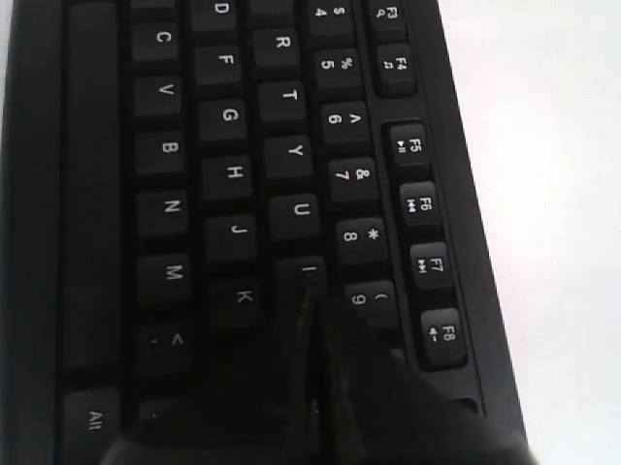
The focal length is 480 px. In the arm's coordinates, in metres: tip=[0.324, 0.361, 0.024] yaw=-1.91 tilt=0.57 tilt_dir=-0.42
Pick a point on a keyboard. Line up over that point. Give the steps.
Keyboard: pixel (208, 152)
Where the gripper would land: (311, 344)
Error right in the image ≈ -0.033 m
Error up in the image ≈ 0.056 m
Image right, in the arm's axes = (cos(yaw), sin(yaw)) = (cos(-1.91), sin(-1.91)) = (-0.333, -0.943)
Image up, in the arm's axes = (-sin(yaw), cos(yaw)) = (0.943, -0.333)
Move = error right × image right + error up × image up = -0.033 × (-0.333, -0.943) + 0.056 × (0.943, -0.333) = (0.064, 0.012) m
New position = tip + move = (0.324, 0.361) + (0.064, 0.012) = (0.388, 0.373) m
Distance to move = √(0.064² + 0.012²) = 0.065 m
Lined up before the move (within 0.02 m)? 0.065 ≥ 0.02, so no
